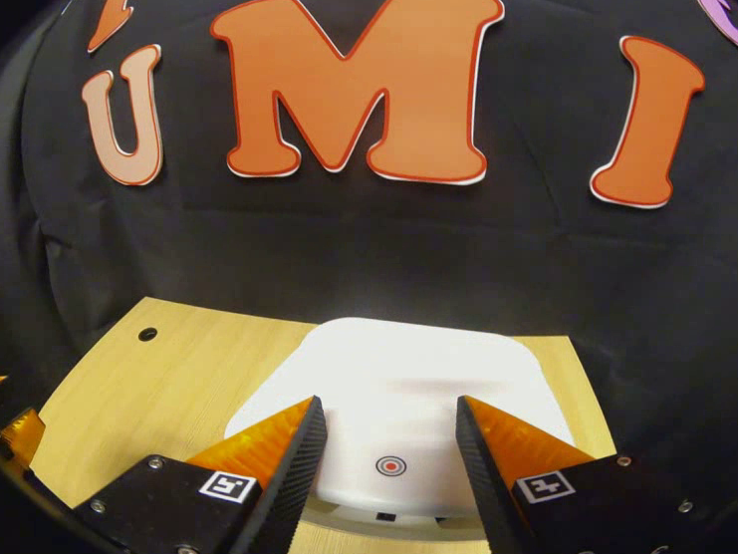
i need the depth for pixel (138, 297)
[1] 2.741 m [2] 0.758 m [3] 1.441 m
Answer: 2
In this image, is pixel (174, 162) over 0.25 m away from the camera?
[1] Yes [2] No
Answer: 1
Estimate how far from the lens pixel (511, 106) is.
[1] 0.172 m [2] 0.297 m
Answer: 2
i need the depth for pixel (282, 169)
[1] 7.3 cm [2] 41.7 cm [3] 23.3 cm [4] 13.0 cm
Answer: 2
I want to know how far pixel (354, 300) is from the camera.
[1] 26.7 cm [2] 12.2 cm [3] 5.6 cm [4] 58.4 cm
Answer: 4
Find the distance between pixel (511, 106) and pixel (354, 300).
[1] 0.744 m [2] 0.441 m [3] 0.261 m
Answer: 2
